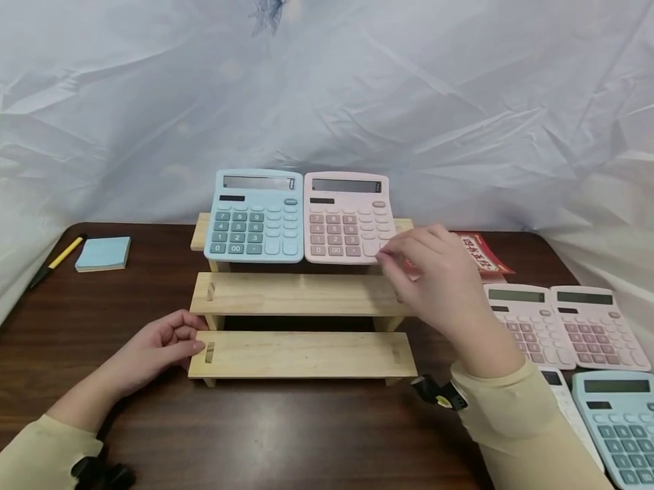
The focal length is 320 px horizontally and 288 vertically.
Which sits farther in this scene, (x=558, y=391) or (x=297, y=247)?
(x=558, y=391)

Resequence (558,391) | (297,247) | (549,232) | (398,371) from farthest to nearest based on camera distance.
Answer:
(549,232) → (558,391) → (398,371) → (297,247)

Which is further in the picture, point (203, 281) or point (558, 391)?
point (558, 391)

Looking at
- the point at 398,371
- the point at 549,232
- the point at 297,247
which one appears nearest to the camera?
the point at 297,247

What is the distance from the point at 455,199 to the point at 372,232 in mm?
248

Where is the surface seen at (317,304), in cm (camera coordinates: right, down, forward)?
(-1.3, 8.7, 41.6)

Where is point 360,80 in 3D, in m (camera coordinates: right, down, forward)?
(0.041, -0.228, 0.397)

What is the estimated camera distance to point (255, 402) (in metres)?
0.423

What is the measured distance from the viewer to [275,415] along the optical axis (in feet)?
1.372

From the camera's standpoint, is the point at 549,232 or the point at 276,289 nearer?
the point at 276,289

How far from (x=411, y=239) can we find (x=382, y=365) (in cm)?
20.6

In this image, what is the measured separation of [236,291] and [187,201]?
0.950ft

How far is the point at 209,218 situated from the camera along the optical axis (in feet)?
1.295

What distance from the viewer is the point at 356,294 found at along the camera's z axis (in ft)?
1.428

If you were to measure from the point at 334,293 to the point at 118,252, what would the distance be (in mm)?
408

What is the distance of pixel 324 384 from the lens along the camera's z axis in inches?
17.46

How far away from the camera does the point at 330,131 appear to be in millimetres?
449

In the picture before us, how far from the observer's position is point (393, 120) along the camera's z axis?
436 millimetres

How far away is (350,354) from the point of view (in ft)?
1.421

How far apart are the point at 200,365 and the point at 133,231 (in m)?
0.365

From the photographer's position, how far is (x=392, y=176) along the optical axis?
0.530 meters

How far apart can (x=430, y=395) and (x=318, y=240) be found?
0.240 metres

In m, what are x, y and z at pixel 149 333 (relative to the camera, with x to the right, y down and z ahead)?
(-0.227, 0.126, 0.385)
